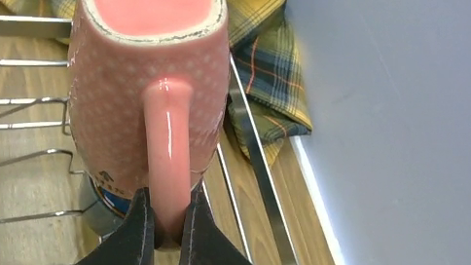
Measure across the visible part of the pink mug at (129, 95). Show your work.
Real size ≈ 5.3 cm
Endpoints: (70, 95), (226, 95)
Size in the image = 226 − 70 = 156 px
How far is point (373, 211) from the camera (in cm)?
30.1
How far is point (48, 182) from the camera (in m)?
0.28
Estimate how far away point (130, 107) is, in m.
0.12
